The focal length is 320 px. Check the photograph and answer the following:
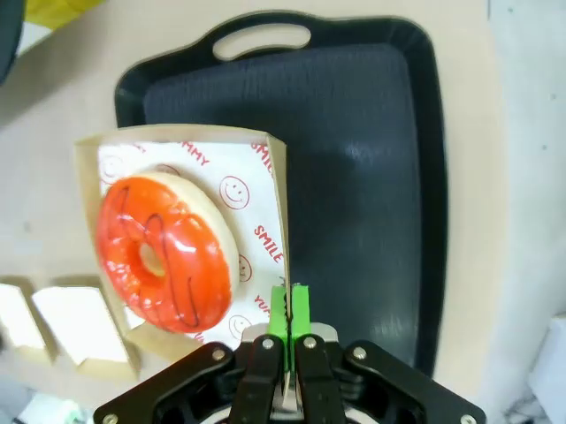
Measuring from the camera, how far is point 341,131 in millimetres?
268

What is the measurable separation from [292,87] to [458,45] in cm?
16.4

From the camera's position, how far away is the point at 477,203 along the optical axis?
0.902 ft

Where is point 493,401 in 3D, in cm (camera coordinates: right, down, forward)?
(125.8, 109.4, 140.9)

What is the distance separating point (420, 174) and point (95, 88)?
0.342m

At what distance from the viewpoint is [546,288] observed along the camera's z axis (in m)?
1.134

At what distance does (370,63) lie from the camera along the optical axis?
0.250 metres

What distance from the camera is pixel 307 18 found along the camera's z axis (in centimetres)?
22.1

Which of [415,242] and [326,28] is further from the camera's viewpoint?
[415,242]

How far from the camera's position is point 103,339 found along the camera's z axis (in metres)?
0.379

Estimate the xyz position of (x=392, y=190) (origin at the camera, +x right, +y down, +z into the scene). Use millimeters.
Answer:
(98, -26, 277)

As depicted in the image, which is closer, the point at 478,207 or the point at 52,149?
the point at 478,207

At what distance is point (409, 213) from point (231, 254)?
19.4 cm

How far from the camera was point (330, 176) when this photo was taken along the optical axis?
280 millimetres

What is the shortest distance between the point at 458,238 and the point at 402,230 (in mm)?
63

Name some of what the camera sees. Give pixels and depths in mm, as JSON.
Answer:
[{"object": "glossy red donut", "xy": [164, 253], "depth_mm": 141}, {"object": "paper-lined cardboard box", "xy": [265, 191], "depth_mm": 149}, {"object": "black tray", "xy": [363, 176], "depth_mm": 277}]

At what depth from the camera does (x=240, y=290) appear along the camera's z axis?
171mm
